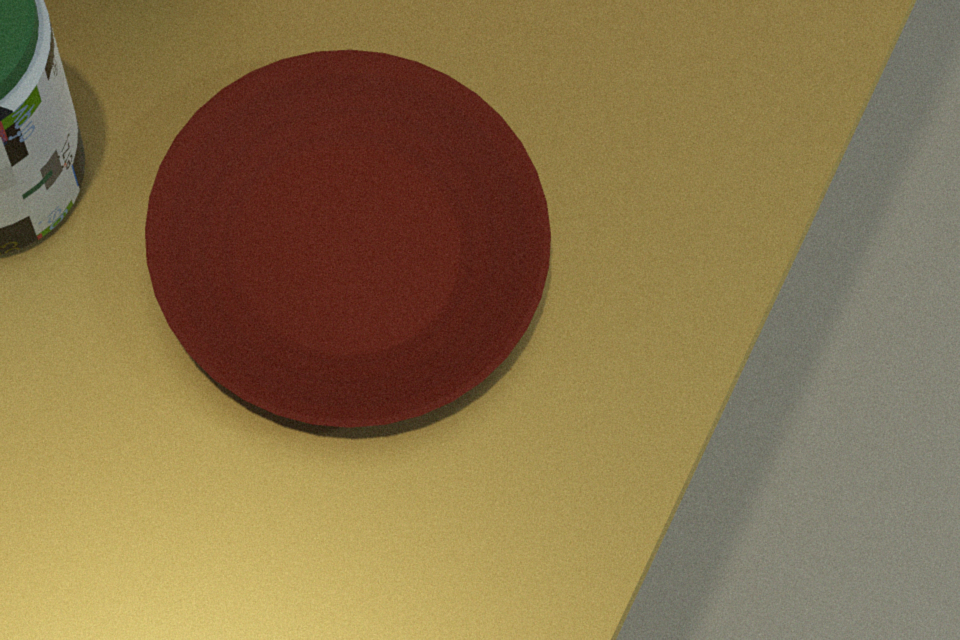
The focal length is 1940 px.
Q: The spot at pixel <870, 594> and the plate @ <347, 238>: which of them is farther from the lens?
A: The spot at pixel <870, 594>.
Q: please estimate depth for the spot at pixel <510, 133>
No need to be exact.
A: 3 ft.
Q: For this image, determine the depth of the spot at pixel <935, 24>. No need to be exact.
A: 6 ft.
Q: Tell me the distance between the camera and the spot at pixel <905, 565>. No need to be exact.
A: 6 ft.
